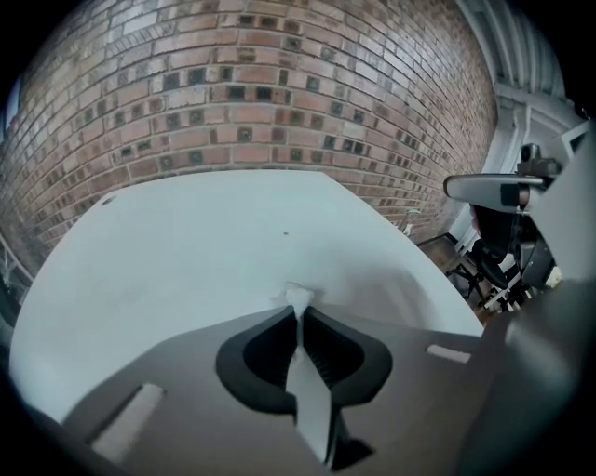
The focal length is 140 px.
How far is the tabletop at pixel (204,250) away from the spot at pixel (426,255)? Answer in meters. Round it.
It's about 2.18 meters.
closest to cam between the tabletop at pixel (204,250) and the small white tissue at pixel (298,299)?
The small white tissue, by the look of it.
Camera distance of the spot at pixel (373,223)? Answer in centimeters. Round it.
Approximately 24 centimeters.
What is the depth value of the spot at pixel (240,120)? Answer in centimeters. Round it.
32 centimeters.
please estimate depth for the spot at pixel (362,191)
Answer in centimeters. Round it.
Depth: 63 centimeters.
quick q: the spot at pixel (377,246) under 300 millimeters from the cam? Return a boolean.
True
